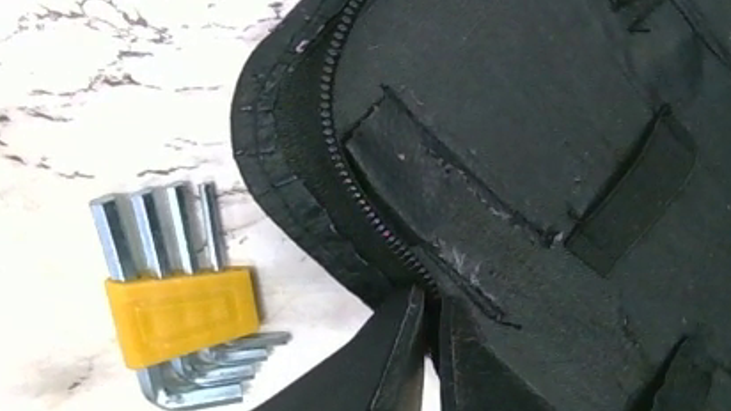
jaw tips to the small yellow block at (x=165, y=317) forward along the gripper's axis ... 1 centimetre
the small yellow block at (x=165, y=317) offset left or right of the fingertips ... 6 centimetres to the left
